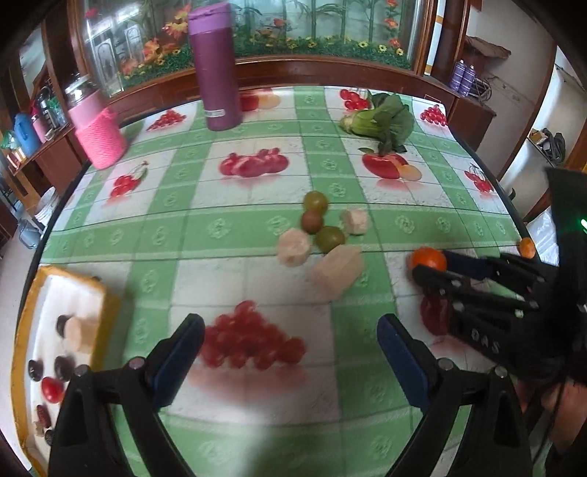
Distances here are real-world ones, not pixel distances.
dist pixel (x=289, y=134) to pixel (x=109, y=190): 0.292 meters
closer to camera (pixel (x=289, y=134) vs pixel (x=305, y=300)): pixel (x=305, y=300)
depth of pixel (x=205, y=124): 0.336 meters
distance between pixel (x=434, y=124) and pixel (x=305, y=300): 0.473 meters
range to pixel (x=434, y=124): 0.356 meters
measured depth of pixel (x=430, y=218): 0.225 meters
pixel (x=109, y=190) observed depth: 0.254 meters
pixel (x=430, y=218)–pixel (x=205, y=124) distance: 0.385 meters
